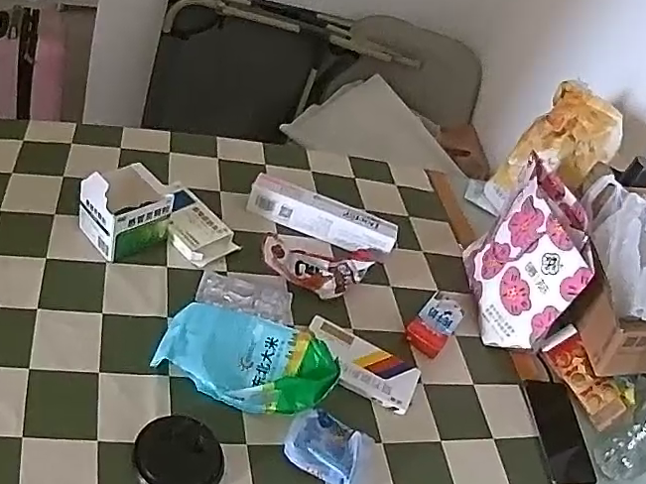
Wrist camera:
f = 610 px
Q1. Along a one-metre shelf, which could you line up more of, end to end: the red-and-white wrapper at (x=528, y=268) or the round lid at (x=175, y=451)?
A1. the round lid

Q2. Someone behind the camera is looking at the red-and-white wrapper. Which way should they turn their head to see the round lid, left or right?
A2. left

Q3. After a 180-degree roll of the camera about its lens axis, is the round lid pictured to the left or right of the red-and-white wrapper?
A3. right

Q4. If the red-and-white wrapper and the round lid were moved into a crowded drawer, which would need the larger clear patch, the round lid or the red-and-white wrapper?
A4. the red-and-white wrapper

